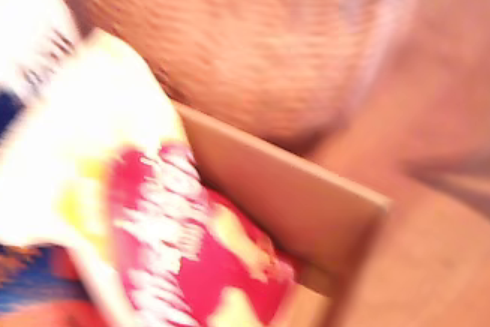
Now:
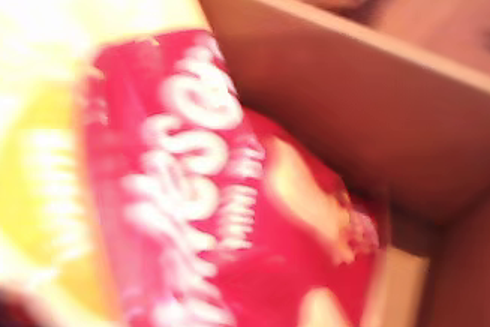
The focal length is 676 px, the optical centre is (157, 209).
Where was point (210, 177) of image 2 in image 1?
[176, 218]
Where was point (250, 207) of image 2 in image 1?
[199, 238]
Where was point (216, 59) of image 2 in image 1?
[190, 159]
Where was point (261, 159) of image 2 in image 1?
[207, 213]
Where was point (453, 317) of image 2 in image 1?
[332, 325]
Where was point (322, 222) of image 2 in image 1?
[245, 254]
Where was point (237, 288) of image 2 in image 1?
[185, 277]
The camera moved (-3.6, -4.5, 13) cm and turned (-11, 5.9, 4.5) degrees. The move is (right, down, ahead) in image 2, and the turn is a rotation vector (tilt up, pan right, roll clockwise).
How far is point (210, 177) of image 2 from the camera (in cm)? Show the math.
Match in image 1: (176, 218)
Lens distortion: small
With the camera's turn undone = (176, 218) rotated by (11, -5.9, -4.5) degrees = (101, 88)
Disparity in x = 101 − 210 = -109 px
Pixels from centre = 101 − 157 = -56 px
Depth = (focal length × move right − pixels from centre × move ahead) / disparity = (676 × (-3.6) − (-56) × 13) / (-109) = (-2433.6 − (-728)) / (-109) = -1705.6 / (-109) = 15.6 cm
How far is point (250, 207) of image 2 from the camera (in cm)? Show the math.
Match in image 1: (199, 238)
Lens distortion: small
With the camera's turn undone = (199, 238) rotated by (11, -5.9, -4.5) degrees = (126, 107)
Disparity in x = 126 − 250 = -124 px
Pixels from centre = 126 − 157 = -31 px
Depth = (focal length × move right − pixels from centre × move ahead) / disparity = (676 × (-3.6) − (-31) × 13) / (-124) = (-2433.6 − (-403)) / (-124) = -2030.6 / (-124) = 16.4 cm
